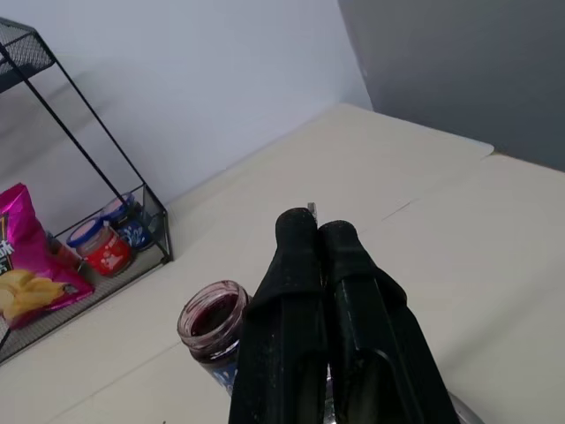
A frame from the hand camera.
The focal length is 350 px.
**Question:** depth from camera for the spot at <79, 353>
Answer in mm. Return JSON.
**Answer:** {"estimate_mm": 409}

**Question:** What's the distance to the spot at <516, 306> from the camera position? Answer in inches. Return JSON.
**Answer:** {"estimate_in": 8.9}

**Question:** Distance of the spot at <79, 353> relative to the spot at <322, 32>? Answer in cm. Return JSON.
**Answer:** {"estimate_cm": 65.3}

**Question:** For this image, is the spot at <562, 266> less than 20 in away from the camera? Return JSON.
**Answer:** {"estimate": true}

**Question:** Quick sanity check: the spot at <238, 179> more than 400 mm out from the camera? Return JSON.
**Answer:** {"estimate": true}

